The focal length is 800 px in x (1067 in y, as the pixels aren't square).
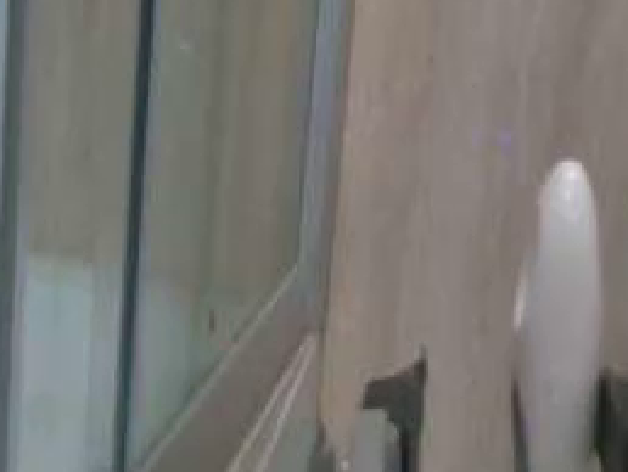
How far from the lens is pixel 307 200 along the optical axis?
85.2 cm

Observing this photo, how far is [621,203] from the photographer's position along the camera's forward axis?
766 millimetres

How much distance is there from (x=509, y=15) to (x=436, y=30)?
0.076 metres

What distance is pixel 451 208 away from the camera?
815mm

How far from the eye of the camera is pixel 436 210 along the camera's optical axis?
820 millimetres

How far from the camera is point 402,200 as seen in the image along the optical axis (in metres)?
0.828

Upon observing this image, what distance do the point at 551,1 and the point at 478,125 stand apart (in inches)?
4.76

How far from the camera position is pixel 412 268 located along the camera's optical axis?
0.834 m

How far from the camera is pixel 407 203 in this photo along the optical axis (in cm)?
82.7

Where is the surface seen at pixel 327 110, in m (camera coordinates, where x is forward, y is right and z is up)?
(0.837, 0.017, 0.098)

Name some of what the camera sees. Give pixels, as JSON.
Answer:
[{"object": "toilet brush", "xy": [558, 317]}]

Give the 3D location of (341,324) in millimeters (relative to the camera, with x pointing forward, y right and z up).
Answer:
(861, 34, -71)

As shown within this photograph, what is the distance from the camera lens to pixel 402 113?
2.681ft
